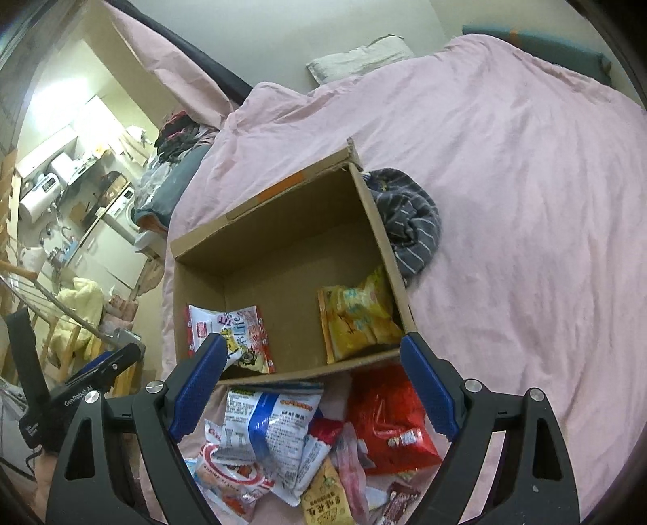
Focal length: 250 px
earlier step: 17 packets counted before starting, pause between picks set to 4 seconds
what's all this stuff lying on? a bed with a pink cover
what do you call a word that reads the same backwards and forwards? a palindrome
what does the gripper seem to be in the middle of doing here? moving packets into or out of a box
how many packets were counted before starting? 17 packets were counted before starting.
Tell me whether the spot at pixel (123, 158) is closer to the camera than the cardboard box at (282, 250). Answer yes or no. No.
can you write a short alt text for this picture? A fisheye view of a two-jawed gripper over an open container and a pile of colourful packets.
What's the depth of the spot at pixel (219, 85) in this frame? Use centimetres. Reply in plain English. The spot at pixel (219, 85) is at a depth of 90.7 cm.
